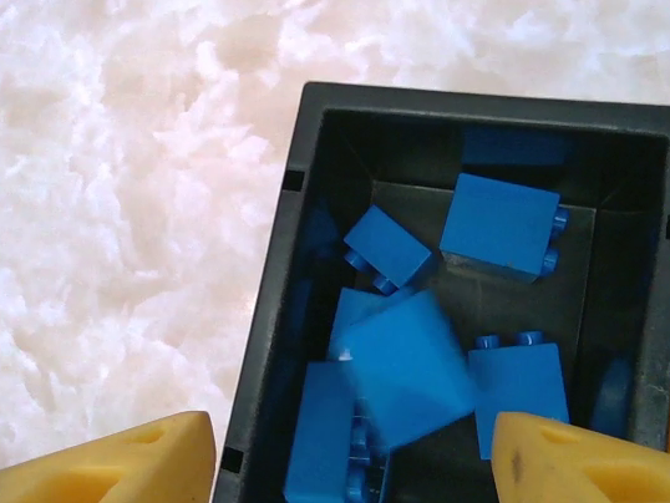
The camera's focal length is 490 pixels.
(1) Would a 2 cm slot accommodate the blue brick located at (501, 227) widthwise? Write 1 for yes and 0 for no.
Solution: 0
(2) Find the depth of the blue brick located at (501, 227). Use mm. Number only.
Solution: 184
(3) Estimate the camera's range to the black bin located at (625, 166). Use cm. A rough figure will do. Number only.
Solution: 16
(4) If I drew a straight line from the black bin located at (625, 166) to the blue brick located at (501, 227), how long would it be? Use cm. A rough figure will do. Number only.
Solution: 5
